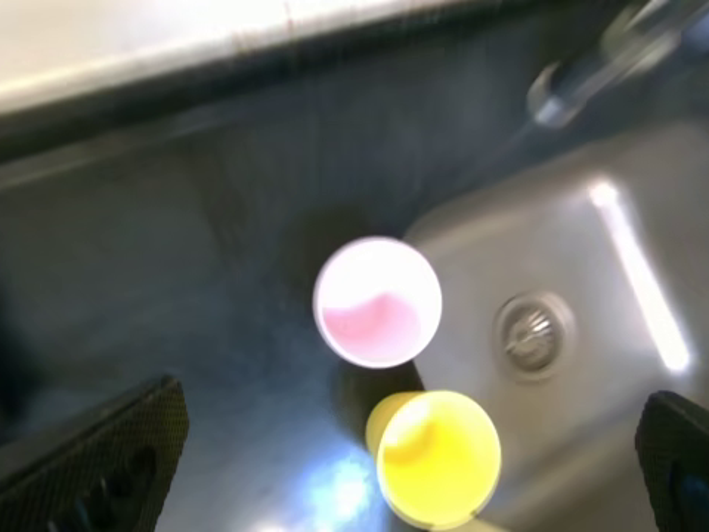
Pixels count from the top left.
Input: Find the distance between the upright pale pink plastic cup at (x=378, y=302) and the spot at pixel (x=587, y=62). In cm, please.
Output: 24.4 centimetres
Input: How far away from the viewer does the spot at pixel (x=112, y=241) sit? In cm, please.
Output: 31.5 centimetres
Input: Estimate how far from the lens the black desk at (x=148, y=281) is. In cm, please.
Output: 31.8 centimetres
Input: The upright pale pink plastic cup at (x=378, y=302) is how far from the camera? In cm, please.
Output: 30.3 centimetres
